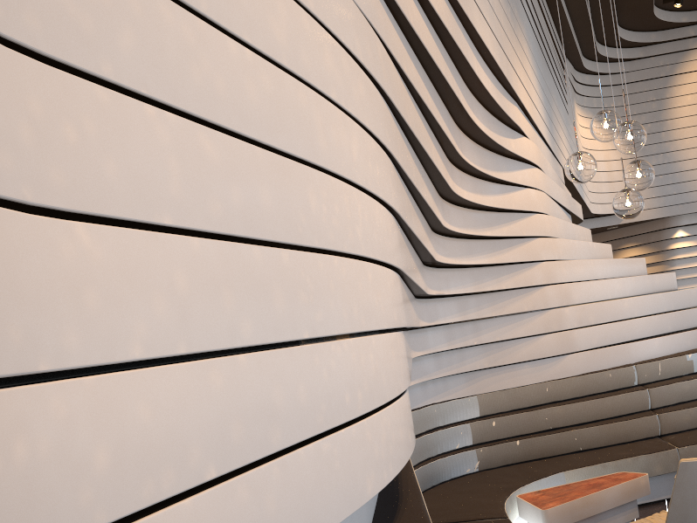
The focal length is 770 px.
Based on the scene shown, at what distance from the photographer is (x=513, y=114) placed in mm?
5210

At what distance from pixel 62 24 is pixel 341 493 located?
0.94 m

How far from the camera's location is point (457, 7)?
3730mm

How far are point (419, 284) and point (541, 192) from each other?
107 inches

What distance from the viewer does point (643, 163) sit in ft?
13.7

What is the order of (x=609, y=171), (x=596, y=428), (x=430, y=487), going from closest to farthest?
(x=430, y=487) < (x=596, y=428) < (x=609, y=171)

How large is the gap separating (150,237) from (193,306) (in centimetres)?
12

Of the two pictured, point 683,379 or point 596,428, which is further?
point 683,379

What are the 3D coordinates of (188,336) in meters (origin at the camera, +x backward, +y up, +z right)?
(-1.08, -0.11, -0.22)

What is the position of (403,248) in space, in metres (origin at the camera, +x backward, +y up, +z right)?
(-2.65, 0.04, 0.19)

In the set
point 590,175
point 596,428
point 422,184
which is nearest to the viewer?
point 422,184

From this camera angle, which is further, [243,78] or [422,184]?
[422,184]

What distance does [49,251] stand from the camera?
857 mm

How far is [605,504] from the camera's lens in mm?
4231

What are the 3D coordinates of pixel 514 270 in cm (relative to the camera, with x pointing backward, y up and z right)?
(-554, -6, 119)

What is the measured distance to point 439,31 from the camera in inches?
138

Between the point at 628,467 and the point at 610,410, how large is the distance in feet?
2.21

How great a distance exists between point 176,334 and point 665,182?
13.4 m

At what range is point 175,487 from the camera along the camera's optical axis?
3.22 feet

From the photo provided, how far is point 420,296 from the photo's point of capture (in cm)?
469

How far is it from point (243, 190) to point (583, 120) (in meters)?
12.5

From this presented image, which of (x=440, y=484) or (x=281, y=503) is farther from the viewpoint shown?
(x=440, y=484)

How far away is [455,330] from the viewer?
526 centimetres
